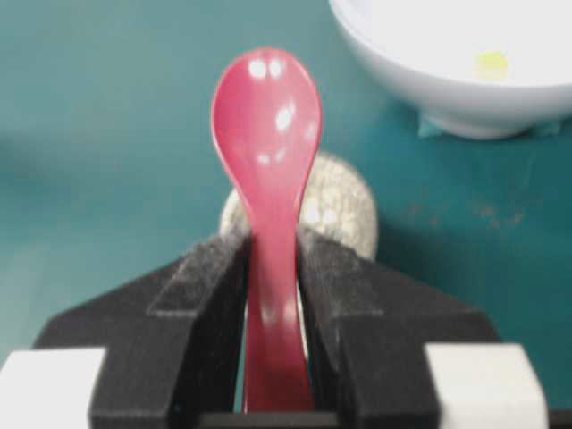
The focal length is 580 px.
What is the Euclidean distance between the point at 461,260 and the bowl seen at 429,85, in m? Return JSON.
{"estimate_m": 0.074}
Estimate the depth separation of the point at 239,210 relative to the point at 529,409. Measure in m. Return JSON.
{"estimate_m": 0.164}
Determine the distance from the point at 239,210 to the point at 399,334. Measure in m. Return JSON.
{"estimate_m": 0.156}
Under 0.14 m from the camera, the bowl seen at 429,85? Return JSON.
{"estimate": false}
